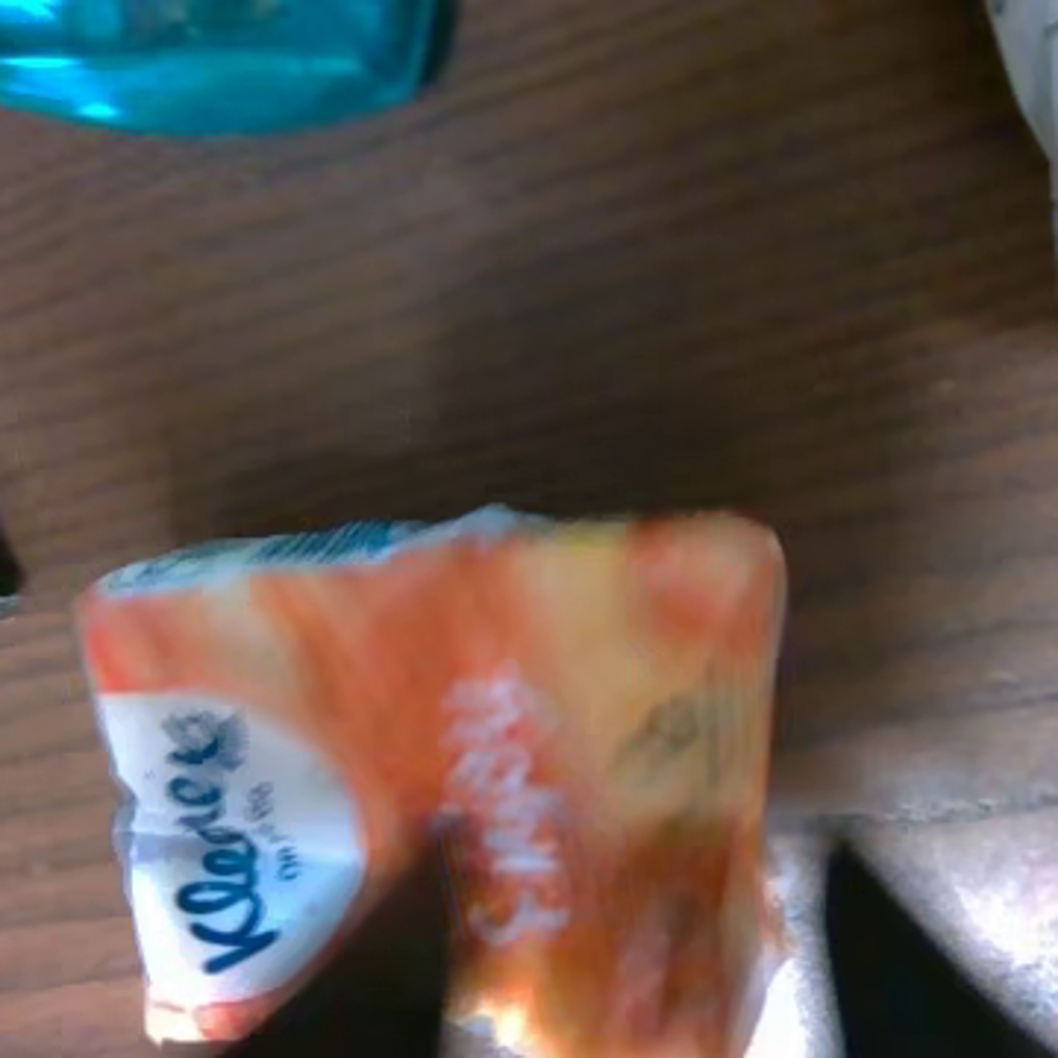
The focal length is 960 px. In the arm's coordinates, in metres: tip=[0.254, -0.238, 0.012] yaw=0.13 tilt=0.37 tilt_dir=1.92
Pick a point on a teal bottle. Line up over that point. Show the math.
Teal bottle: at (101, 83)
Spot straight below the gripper: (624, 868)
Error right in the picture ≈ -0.060 m
Error up in the picture ≈ 0.081 m
Picture right, in the arm's axes = (cos(yaw), sin(yaw)) = (cos(0.13), sin(0.13)) = (0.992, 0.130)
Picture up, in the arm's axes = (-sin(yaw), cos(yaw)) = (-0.130, 0.992)
Move = error right * picture right + error up * picture up = -0.060 * (0.992, 0.130) + 0.081 * (-0.130, 0.992) = (-0.070, 0.073) m
Goal = tip + move = (0.254, -0.238) + (-0.070, 0.073) = (0.184, -0.165) m
Length of the move = sqrt((-0.070)^2 + 0.073^2) = 0.101 m
Lined up to begin with (within 0.02 m)? 0.101 >= 0.02, so no
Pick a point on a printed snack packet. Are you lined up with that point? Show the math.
Printed snack packet: at (492, 677)
Spot straight below the gripper: (624, 868)
Error right in the picture ≈ -0.011 m
Error up in the picture ≈ 0.022 m
Picture right, in the arm's axes = (cos(yaw), sin(yaw)) = (cos(0.13), sin(0.13)) = (0.992, 0.130)
Picture up, in the arm's axes = (-sin(yaw), cos(yaw)) = (-0.130, 0.992)
Move = error right * picture right + error up * picture up = -0.011 * (0.992, 0.130) + 0.022 * (-0.130, 0.992) = (-0.014, 0.020) m
Goal = tip + move = (0.254, -0.238) + (-0.014, 0.020) = (0.240, -0.218) m
Length of the move = sqrt((-0.014)^2 + 0.020^2) = 0.024 m
Lined up (within 0.02 m)? 0.024 >= 0.02, so no
